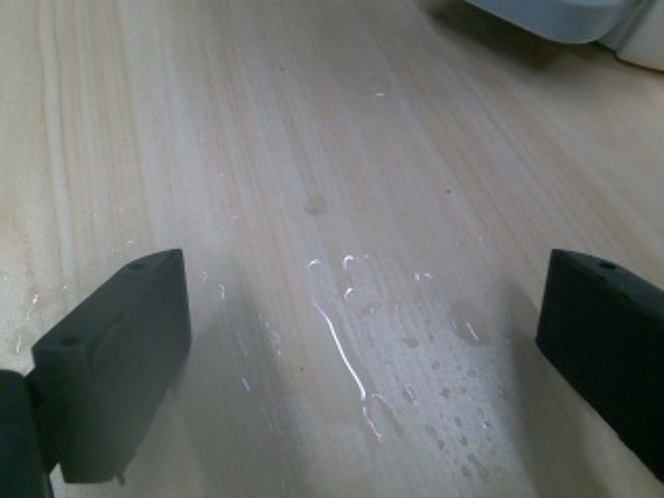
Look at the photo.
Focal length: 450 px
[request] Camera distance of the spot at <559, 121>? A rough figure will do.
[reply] 5 in
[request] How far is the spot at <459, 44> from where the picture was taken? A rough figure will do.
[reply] 6 in
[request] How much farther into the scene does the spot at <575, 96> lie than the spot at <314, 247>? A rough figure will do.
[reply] 1 in
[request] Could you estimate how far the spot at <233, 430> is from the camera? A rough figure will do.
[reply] 4 in
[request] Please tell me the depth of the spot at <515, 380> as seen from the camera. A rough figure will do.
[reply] 4 in
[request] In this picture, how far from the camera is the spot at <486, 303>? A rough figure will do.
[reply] 4 in
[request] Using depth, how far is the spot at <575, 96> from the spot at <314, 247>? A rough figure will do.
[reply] 4 in
